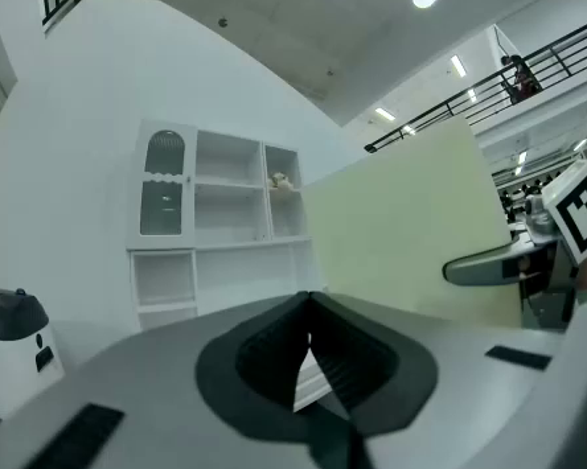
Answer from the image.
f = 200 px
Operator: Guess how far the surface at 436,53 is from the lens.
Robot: 247.9 centimetres.
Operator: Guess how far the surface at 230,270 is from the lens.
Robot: 119.2 centimetres.
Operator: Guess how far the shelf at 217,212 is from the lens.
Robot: 116.8 centimetres.
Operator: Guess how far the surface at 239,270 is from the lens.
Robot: 122.3 centimetres.
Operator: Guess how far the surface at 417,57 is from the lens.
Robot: 281.4 centimetres.
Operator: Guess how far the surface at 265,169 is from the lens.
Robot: 112.4 centimetres.
